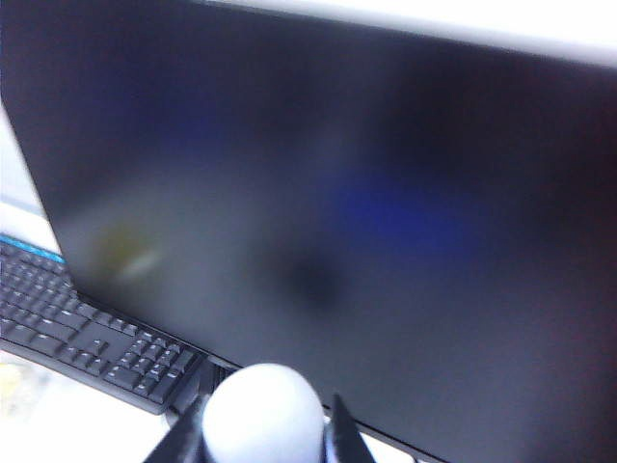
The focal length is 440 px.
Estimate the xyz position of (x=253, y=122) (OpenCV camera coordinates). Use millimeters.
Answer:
(-34, -60, 242)

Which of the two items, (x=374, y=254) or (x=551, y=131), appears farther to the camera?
(x=374, y=254)

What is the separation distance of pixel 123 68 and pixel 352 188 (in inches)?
6.05

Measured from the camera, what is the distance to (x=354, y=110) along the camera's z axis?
0.212 metres

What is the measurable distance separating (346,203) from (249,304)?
0.143 metres

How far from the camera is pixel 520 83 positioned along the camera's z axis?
0.177 meters

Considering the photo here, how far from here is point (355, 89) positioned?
8.08 inches

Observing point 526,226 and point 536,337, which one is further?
point 536,337

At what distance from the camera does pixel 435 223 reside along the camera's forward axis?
230 millimetres

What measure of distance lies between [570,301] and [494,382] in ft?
0.280

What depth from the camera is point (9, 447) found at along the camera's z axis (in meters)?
0.436

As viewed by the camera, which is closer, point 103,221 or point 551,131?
point 551,131

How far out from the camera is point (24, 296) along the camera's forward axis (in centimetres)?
55.3

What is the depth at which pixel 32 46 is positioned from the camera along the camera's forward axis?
284 mm

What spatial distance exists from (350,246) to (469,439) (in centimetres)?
18.5

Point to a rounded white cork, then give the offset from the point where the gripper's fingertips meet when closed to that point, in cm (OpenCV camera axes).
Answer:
[262,416], offset (-0.1, -0.1, -1.0)

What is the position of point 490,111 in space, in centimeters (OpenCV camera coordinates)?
(7.5, -5.1, 18.8)

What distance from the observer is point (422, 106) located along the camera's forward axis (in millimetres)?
199
